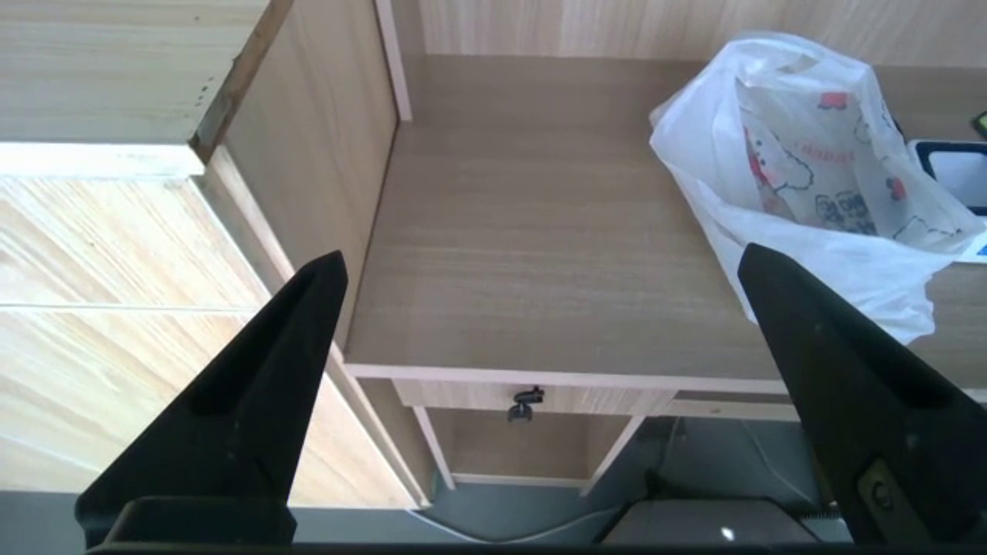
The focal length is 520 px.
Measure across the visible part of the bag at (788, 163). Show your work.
True size ≈ 30.8 cm
Edges: (713, 59), (915, 337)
Size in pixels = √((915 − 713)² + (337 − 59)²) = 344 px
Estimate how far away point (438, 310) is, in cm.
47.3
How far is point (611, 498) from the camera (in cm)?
102.9
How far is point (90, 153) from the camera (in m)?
0.227
